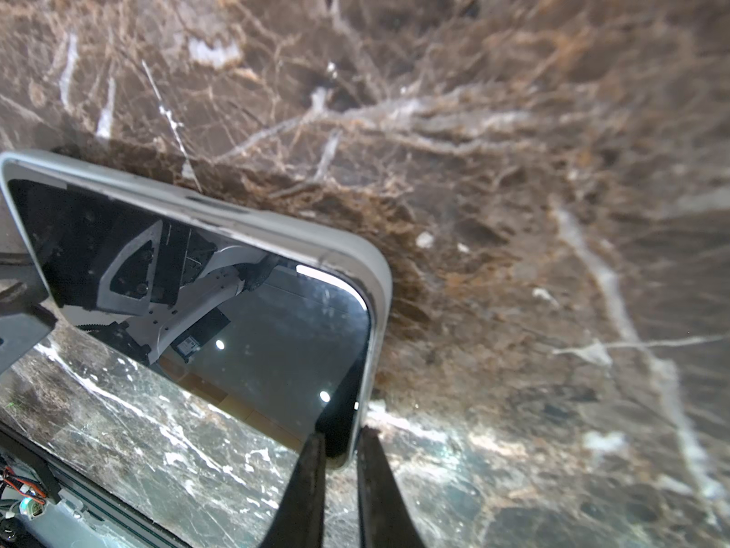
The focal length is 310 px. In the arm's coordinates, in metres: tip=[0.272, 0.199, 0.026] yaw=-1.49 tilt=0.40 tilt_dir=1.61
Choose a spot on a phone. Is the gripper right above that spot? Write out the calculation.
Phone: at (243, 299)
Going straight down, the gripper lands at: (339, 445)
Offset right in the image ≈ -0.031 m
Offset up in the image ≈ 0.041 m
Image right, in the arm's axes = (cos(yaw), sin(yaw)) = (cos(-1.49), sin(-1.49)) = (0.081, -0.997)
Image up, in the arm's axes = (-sin(yaw), cos(yaw)) = (0.997, 0.081)
Move = offset right · image right + offset up · image up = -0.031 · (0.081, -0.997) + 0.041 · (0.997, 0.081) = (0.038, 0.034) m
Goal = tip + move = (0.272, 0.199) + (0.038, 0.034) = (0.310, 0.233) m
Length of the move = √(0.038² + 0.034²) = 0.051 m
Lined up (within 0.02 m)? 0.051 ≥ 0.02, so no
